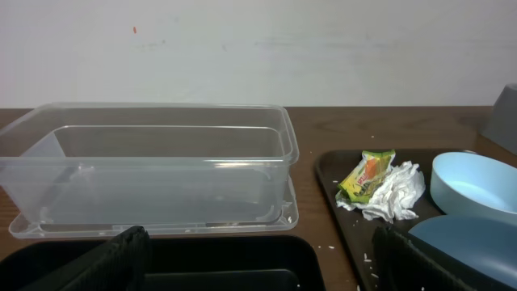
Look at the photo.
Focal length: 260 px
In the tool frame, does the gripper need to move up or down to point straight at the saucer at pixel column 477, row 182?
Down.
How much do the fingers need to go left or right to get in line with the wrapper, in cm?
Right: 14.9 centimeters.
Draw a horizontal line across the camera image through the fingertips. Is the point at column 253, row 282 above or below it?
Below.
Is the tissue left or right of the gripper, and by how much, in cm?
Right: 17.0 centimeters.
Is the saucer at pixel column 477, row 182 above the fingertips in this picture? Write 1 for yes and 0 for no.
1.
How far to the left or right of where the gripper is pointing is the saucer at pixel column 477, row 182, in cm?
Right: 30.6 centimeters.
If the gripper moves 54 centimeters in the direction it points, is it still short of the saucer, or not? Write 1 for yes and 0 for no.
0
